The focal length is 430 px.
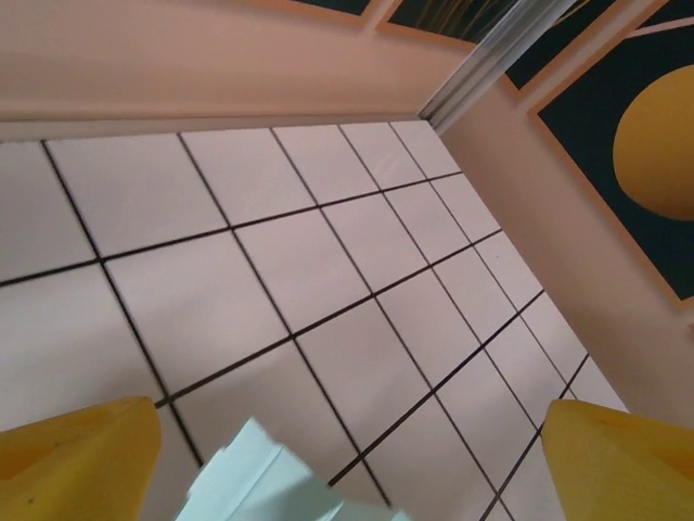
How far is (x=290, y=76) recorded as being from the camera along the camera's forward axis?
0.428 meters

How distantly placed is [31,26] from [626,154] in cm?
61.7

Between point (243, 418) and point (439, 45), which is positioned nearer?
point (243, 418)

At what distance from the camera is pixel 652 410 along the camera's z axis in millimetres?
578

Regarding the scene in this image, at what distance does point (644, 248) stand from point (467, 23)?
364mm

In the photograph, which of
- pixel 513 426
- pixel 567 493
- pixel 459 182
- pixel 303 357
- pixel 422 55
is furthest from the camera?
pixel 459 182

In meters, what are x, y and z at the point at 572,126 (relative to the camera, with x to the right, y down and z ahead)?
(0.306, -0.184, 0.573)

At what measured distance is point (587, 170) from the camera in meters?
0.572

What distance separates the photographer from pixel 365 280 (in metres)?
0.402

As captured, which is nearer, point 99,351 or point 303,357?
point 99,351

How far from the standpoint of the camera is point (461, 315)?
45.7 centimetres

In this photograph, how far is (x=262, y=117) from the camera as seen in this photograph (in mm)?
436

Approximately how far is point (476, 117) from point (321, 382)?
1.659 ft

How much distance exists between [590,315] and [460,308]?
26.7cm

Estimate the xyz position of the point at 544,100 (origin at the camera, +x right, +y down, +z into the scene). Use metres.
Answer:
(0.276, -0.224, 0.588)

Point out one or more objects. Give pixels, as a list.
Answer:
- box [260,478]

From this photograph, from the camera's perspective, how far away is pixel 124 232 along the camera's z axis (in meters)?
0.293

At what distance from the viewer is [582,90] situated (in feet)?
1.825
